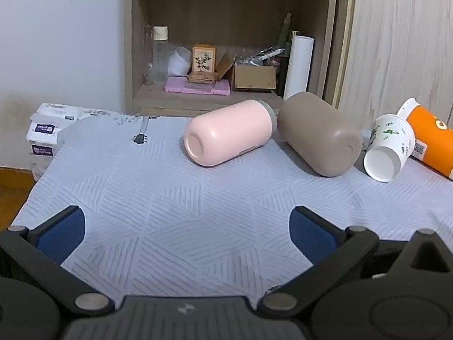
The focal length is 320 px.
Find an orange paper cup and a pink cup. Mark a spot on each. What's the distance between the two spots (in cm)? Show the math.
Orange paper cup: pixel (437, 144), depth ≈ 35.6 cm
Pink cup: pixel (229, 138), depth ≈ 36.0 cm
Difference in the image plane ≈ 31.6 cm
Depth difference = 36.0 - 35.6 = 0.4 cm
Total distance = √(difference in the image plane² + depth difference²) = √(31.6² + 0.4²) = 31.6 cm
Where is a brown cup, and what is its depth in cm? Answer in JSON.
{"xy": [319, 140], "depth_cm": 33.9}
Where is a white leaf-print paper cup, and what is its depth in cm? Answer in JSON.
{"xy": [388, 153], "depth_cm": 33.5}
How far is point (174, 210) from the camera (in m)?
0.30
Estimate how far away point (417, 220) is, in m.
0.28
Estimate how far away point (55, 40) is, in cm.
107.0
